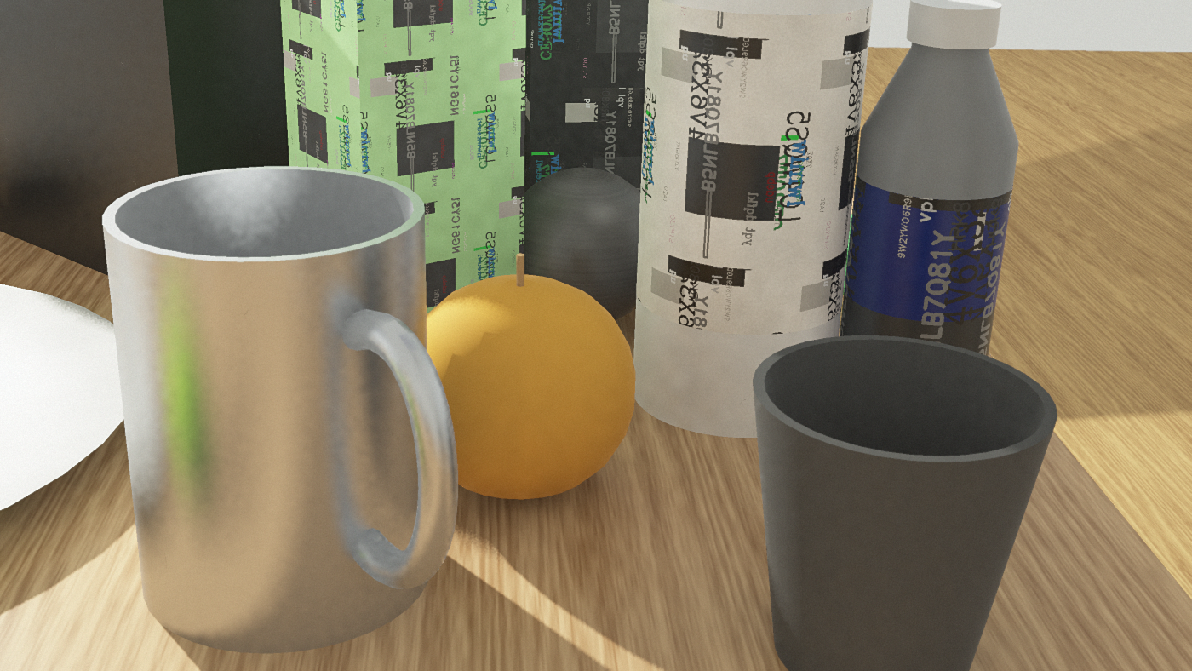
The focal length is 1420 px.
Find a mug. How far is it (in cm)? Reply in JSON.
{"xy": [279, 404], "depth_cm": 35.3}
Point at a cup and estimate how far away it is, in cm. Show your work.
Position in the image: (885, 518)
Endpoints: (763, 503), (1028, 503)
Span in pixels = 1028 − 763 = 265 px
Real span ≈ 6.5 cm
Depth = focal length × real span / span in pixels = 1420 × 6.5 / 265 = 34.8 cm
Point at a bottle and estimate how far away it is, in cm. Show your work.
Position in the image: (934, 186)
Endpoints: (857, 160), (1012, 181)
Span in pixels = √((1012 − 857)² + (181 − 160)²) = 156 px
Real span ≈ 5.2 cm
Depth = focal length × real span / span in pixels = 1420 × 5.2 / 156 = 47.3 cm
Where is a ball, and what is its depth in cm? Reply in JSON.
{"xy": [585, 234], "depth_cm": 56.0}
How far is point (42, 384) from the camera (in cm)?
50.9
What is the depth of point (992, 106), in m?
0.475
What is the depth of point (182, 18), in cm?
56.6
